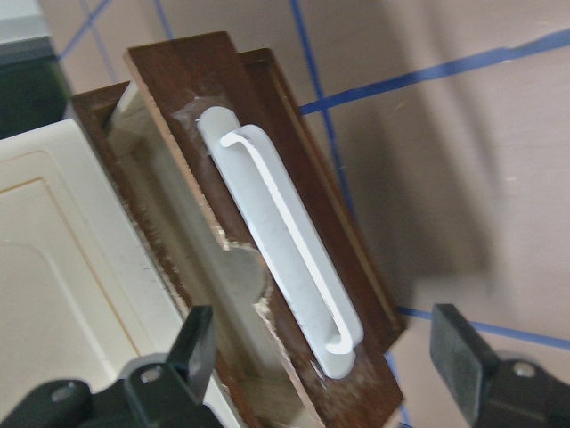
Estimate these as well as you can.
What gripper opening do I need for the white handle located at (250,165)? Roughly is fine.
roughly 4 cm
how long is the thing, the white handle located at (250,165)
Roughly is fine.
roughly 21 cm
